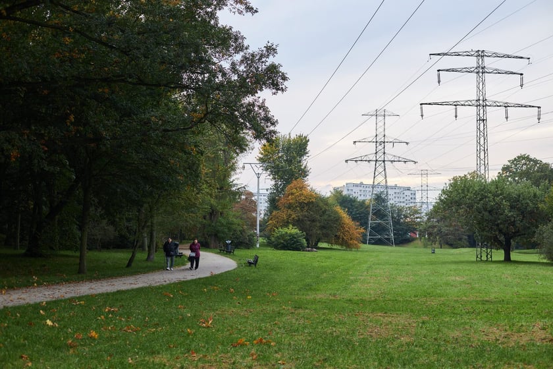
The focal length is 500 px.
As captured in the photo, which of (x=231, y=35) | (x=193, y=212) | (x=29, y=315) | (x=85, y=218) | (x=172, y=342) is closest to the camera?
(x=172, y=342)

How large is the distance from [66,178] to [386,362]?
24.0 m

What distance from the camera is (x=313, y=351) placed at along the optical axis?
7.62 metres

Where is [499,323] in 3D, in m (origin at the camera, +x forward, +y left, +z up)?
(10.42, -4.66, -2.91)

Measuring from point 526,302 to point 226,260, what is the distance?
72.6 feet

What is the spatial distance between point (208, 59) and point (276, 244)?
42901 millimetres

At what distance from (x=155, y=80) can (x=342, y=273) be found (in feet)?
48.5

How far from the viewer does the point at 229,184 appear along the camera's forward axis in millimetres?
48875

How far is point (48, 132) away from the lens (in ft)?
51.2

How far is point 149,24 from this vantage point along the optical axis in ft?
47.5

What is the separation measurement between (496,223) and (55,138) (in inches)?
1389

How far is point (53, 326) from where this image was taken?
8.84 meters

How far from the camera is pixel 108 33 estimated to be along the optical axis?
13867mm

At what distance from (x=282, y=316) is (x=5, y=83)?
1068 centimetres

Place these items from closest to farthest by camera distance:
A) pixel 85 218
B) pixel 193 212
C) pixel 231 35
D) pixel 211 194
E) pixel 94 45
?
pixel 94 45
pixel 231 35
pixel 85 218
pixel 193 212
pixel 211 194

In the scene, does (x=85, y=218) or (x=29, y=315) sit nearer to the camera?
(x=29, y=315)

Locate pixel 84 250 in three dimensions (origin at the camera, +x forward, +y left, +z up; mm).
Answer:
(21594, 8317, -2868)

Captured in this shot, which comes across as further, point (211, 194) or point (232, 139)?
point (211, 194)

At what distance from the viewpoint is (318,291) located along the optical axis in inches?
682

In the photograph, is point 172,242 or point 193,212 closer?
point 172,242

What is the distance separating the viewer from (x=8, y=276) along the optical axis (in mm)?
19406

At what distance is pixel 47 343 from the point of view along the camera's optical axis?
24.6 feet

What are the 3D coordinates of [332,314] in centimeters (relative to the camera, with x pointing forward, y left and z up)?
(1160, -130, -303)
